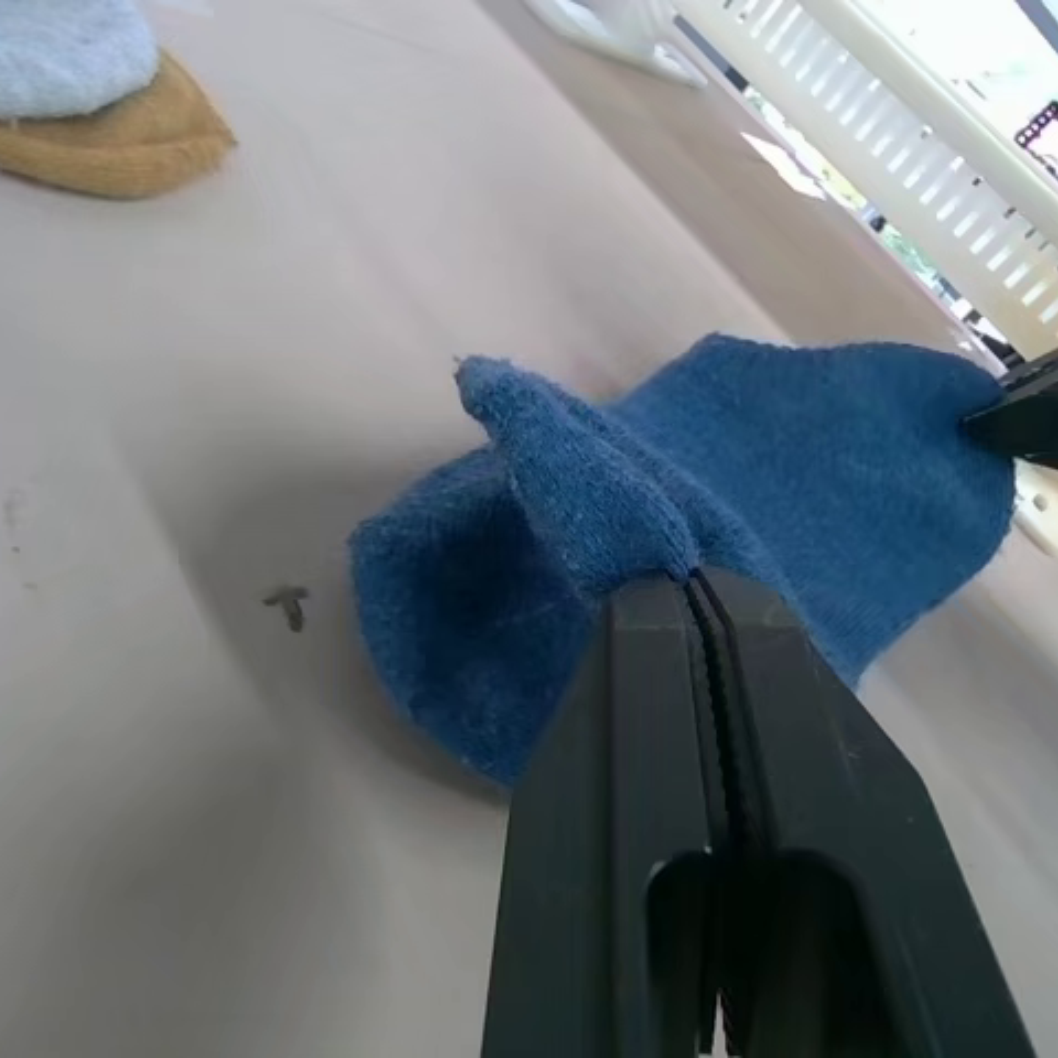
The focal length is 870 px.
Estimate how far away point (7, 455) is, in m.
0.124
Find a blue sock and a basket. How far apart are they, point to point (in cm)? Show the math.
Blue sock: pixel (779, 486), depth ≈ 19.2 cm
Basket: pixel (935, 177), depth ≈ 32.8 cm
Difference across the image ≈ 15.4 cm
Depth difference = 32.8 − 19.2 = 13.6 cm
Total distance = √(difference across the image² + depth difference²) = √(15.4² + 13.6²) = 20.5 cm
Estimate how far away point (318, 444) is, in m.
0.161
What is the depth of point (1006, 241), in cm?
32.0
